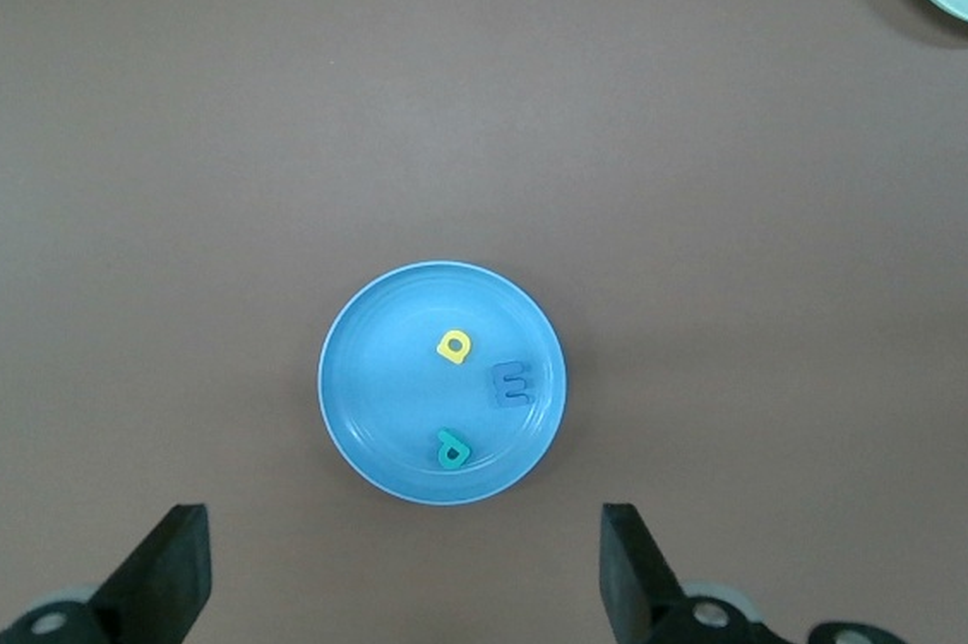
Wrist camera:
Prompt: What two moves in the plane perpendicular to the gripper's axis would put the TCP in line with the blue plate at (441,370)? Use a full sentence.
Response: The sideways and vertical offset from the gripper's axis to the blue plate at (441,370) is 0.003 m to the right and 0.056 m down.

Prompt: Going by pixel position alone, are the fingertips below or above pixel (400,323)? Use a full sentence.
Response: The fingertips appear below pixel (400,323) in the image.

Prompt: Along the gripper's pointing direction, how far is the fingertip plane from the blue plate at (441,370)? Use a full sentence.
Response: Only counting the approach direction, the blue plate at (441,370) is forward of the fingertip plane by 0.380 m.

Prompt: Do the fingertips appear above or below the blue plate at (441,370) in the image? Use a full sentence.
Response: In the image, the fingertips are below the blue plate at (441,370).

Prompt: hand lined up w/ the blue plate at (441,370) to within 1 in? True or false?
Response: False

